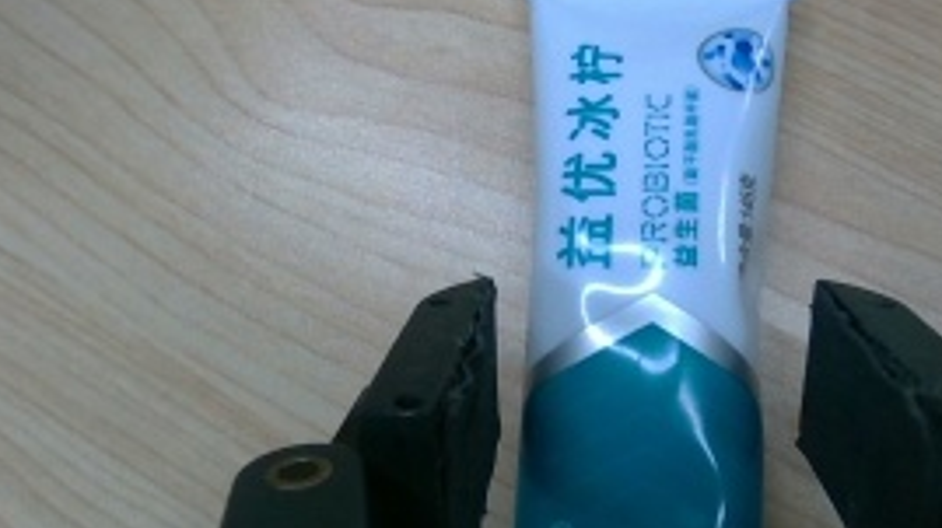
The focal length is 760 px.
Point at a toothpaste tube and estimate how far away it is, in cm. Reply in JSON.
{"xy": [656, 29], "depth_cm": 12.2}
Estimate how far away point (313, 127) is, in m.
0.14
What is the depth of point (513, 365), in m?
0.12
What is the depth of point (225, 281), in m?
0.13
